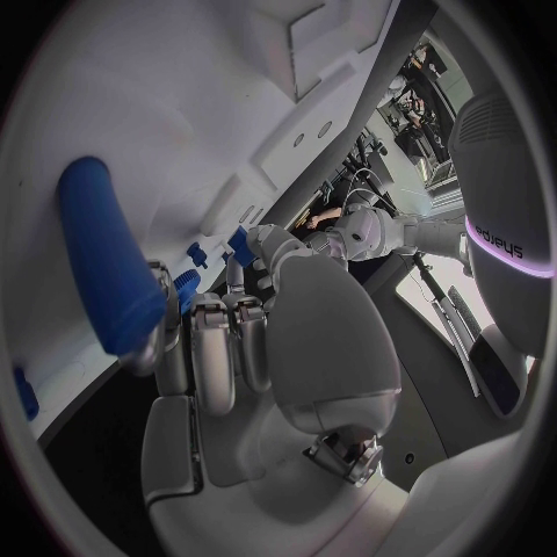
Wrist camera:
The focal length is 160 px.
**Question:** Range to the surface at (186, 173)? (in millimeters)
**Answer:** 70 millimeters

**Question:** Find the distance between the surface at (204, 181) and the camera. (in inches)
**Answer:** 3.5 inches

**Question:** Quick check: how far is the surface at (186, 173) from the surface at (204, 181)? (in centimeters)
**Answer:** 1.9 centimeters

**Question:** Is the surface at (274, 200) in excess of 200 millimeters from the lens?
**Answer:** Yes

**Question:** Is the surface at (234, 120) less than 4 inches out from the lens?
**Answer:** Yes

